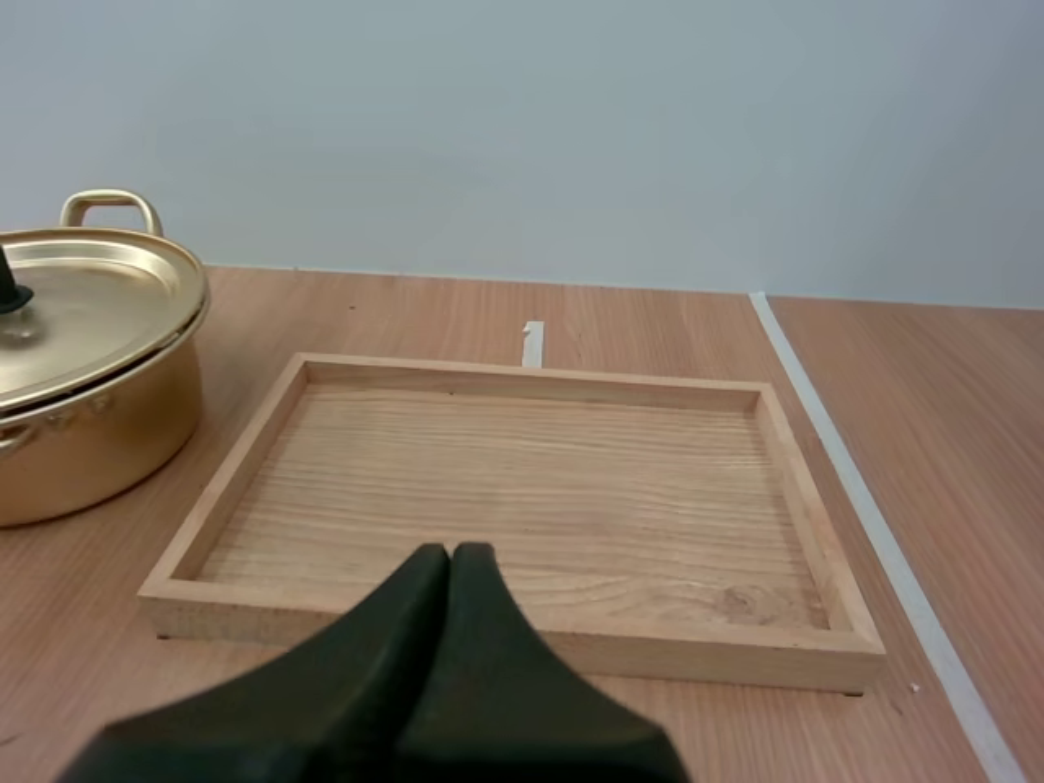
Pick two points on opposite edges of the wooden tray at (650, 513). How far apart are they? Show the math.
Real size: about 25.9 cm
Opposite edges: (202, 493), (836, 540)
Size in pixels = sqrt((836 - 202)^2 + (540 - 493)^2) = 636 px
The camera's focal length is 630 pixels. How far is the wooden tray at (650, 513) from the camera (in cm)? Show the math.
Distance = focal length * real size / size in pixels = 630 * 25.9 / 636 = 25.7 cm
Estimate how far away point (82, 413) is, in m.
0.250
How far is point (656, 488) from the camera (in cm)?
29.3
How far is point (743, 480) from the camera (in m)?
0.299
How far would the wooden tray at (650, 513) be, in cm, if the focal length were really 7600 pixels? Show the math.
Distance = focal length * real size / size in pixels = 7600 * 25.9 / 636 = 309.5 cm
